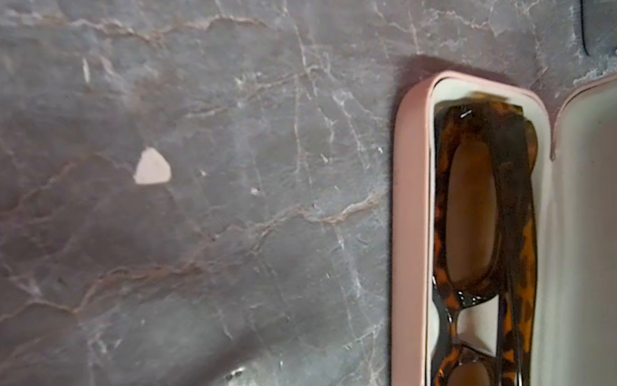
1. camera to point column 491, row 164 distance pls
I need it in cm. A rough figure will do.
15 centimeters.
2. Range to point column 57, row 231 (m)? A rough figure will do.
0.10 meters.
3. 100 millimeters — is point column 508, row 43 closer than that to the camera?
No.
